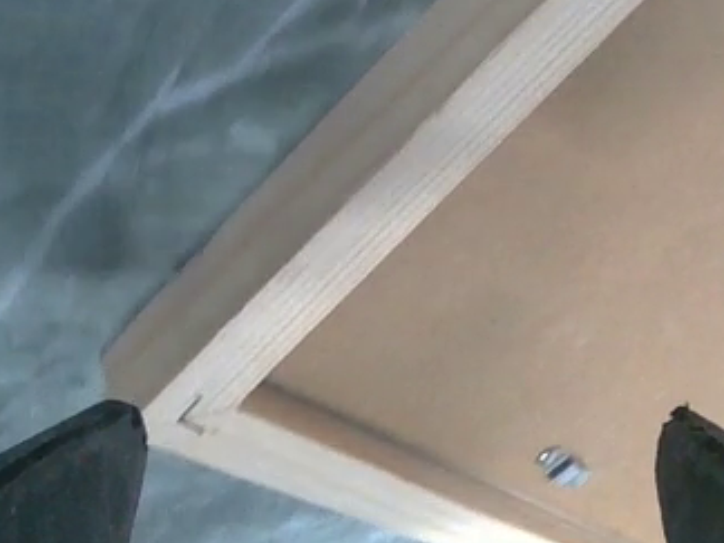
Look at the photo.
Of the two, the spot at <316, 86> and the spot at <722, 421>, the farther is the spot at <722, 421>.
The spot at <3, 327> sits 171 millimeters from the camera.
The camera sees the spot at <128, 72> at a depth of 151 millimeters.
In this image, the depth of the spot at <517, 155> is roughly 184 millimeters.
